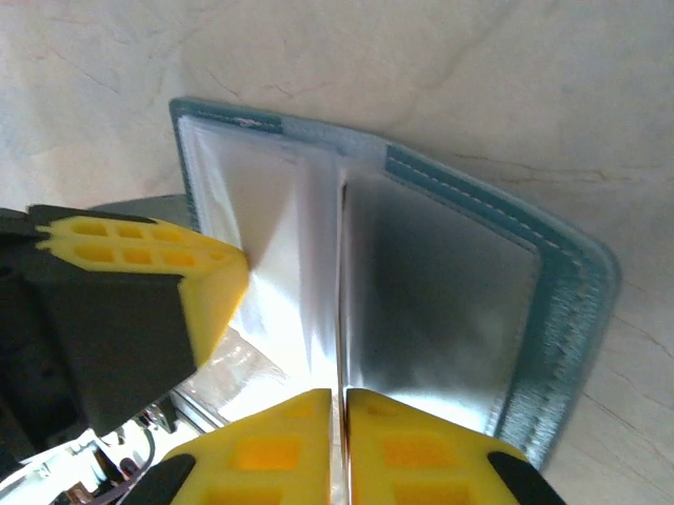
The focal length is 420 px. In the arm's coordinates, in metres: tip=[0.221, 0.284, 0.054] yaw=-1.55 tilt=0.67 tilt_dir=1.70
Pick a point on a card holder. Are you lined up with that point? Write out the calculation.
Card holder: pixel (558, 284)
Where the gripper would land if lowered vertically: (426, 316)
Offset right in the image ~ 0.030 m
Offset up in the image ~ 0.023 m
Image right, in the arm's axes = (cos(yaw), sin(yaw)) = (cos(-1.55), sin(-1.55)) = (0.021, -1.000)
Image up, in the arm's axes = (-sin(yaw), cos(yaw)) = (1.000, 0.021)
Move = offset right * image right + offset up * image up = 0.030 * (0.021, -1.000) + 0.023 * (1.000, 0.021) = (0.024, -0.030) m
Goal = tip + move = (0.221, 0.284) + (0.024, -0.030) = (0.245, 0.254) m
Distance to move = sqrt(0.024**2 + (-0.030)**2) = 0.038 m
Lined up (within 0.02 m)? 0.038 >= 0.02, so no
